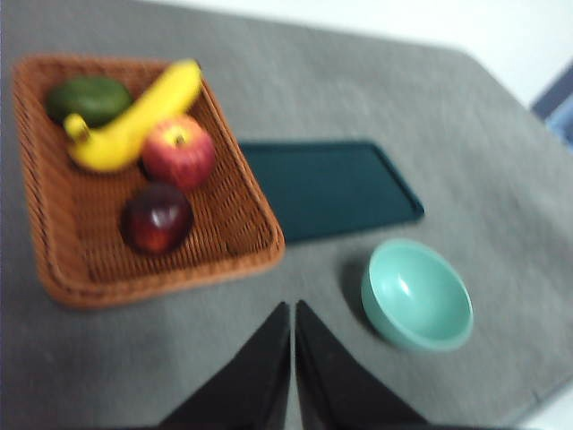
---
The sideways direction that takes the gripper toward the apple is left.
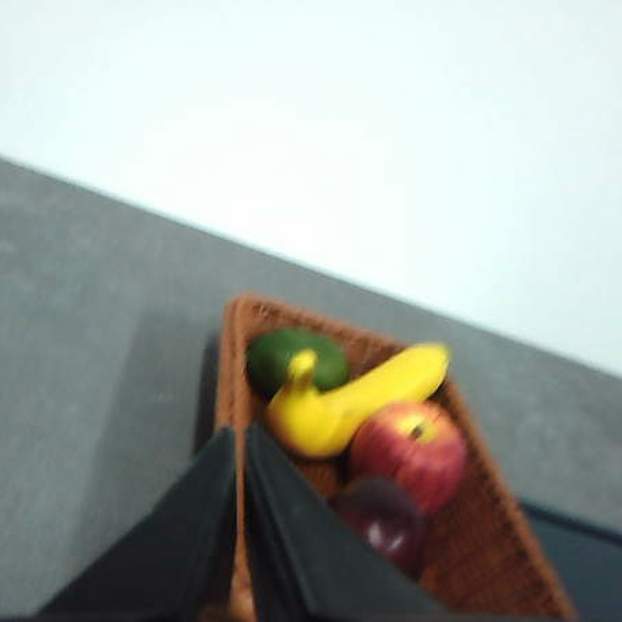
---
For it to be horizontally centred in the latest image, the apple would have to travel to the left.
